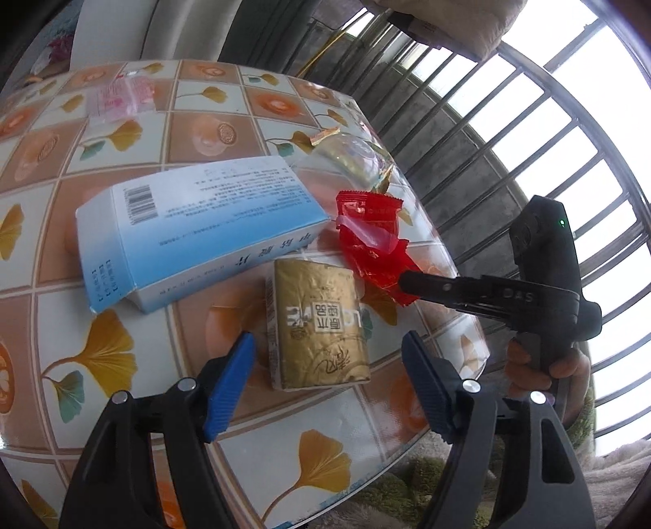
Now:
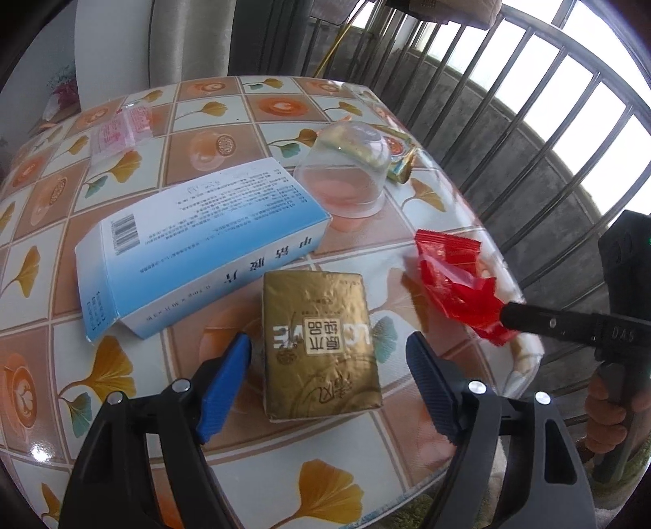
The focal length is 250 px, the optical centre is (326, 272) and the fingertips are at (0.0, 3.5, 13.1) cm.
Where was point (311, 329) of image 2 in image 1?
[318, 310]
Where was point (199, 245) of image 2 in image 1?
[219, 226]
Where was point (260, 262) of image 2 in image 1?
[268, 250]
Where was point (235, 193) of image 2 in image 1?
[250, 183]
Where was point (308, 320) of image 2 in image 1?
[315, 303]
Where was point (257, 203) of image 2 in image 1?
[270, 196]
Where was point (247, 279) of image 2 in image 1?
[252, 264]
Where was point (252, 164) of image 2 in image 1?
[264, 159]
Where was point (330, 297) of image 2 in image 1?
[332, 285]
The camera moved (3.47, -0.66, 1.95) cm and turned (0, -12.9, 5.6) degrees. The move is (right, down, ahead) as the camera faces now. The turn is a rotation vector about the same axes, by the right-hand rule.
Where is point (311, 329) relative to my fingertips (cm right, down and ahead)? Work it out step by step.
Same point in image 1: (318, 310)
Lens distortion: small
Without the rotation = (318, 310) rotated by (0, 12.9, -5.6) degrees = (379, 309)
Disparity in x = 379 - 311 = 68 px
Pixels from centre = 379 - 326 = 53 px
Depth = (focal length * move right - pixels from centre * move ahead) / disparity = (250 * 3.47 - 53 * 1.95) / 68 = (867.5 - 103.35) / 68 = 764.15 / 68 = 11.2 cm
Right of the camera = (x - centre x) * depth / focal length = (311 - 326) * 11.2 / 250 = -0.7 cm
Down from the camera = (y - centre y) * depth / focal length = (329 - 272) * 11.2 / 250 = 2.6 cm
From the fingertips = (right, down, depth) - fingertips = (-0.7, 2.6, 11.2) - (0.0, 3.5, 13.1) = (-0.7, -0.9, -1.9) cm
Would the fingertips close on that exact spot? maybe
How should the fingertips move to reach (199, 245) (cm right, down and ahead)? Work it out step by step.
Same point in image 1: (219, 226)
Lens distortion: large, but it has little effect on this depth
Without the rotation = (219, 226) rotated by (0, 12.9, -5.6) degrees = (277, 236)
Disparity in x = 277 - 199 = 78 px
Pixels from centre = 277 - 326 = -49 px
Depth = (focal length * move right - pixels from centre * move ahead) / disparity = (250 * 3.47 - (-49) * 1.95) / 78 = (867.5 - (-95.55)) / 78 = 963.05 / 78 = 12.3 cm
Right of the camera ~ -6.9 cm
Down from the camera ~ -1.5 cm
From the fingertips = (right, down, depth) - fingertips = (-6.9, -1.5, 12.3) - (0.0, 3.5, 13.1) = (-6.9, -5.0, -0.8) cm
Would the fingertips close on that exact spot? no
